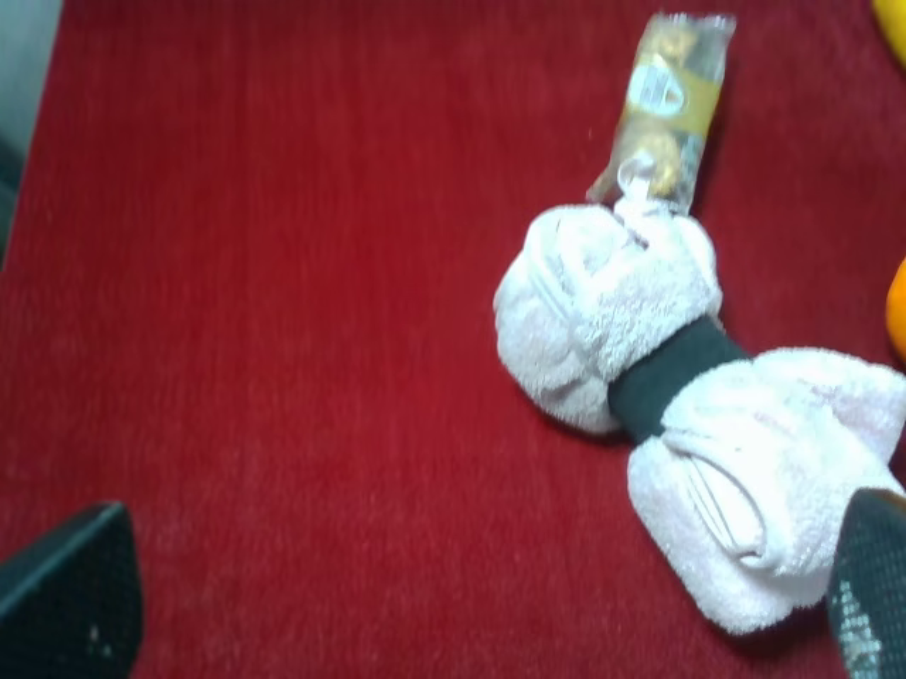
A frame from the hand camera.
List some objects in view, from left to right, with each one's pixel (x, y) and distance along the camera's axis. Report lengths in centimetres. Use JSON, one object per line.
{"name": "white towel", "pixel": [591, 292], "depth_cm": 33.3}
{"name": "clear snack packet", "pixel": [675, 84], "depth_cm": 44.8}
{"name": "white towel", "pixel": [755, 468], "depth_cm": 29.5}

